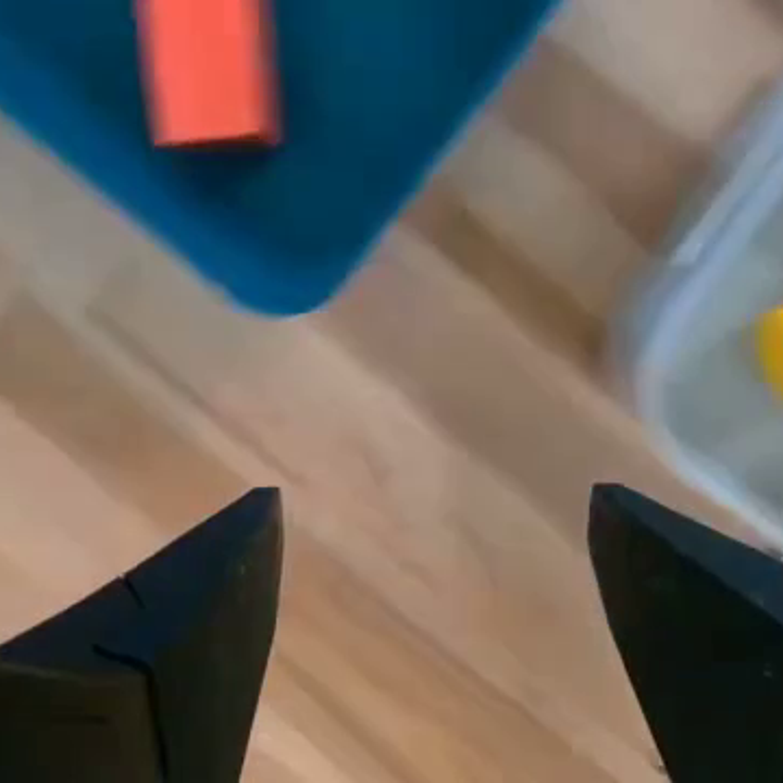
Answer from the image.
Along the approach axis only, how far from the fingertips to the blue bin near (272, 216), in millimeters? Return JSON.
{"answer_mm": 140}
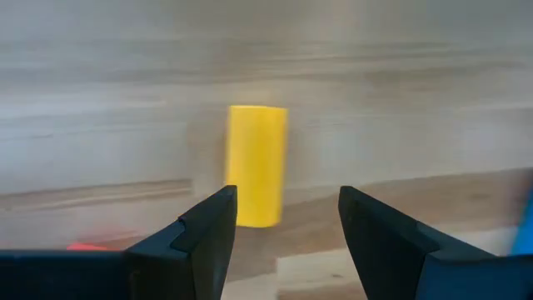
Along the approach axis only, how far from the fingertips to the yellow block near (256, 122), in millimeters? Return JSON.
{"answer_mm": 32}
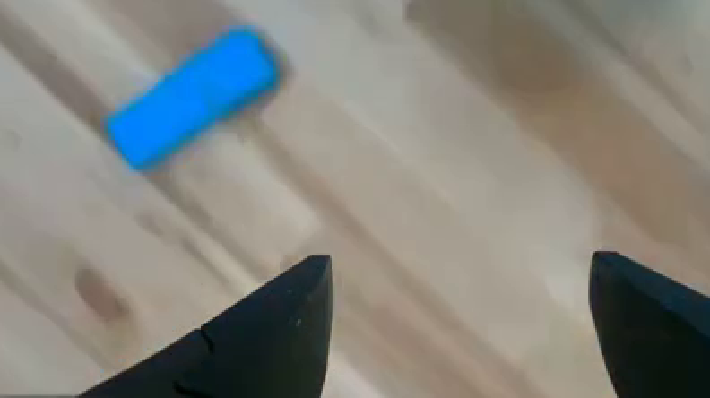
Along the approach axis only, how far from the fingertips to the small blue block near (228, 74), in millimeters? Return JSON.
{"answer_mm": 142}
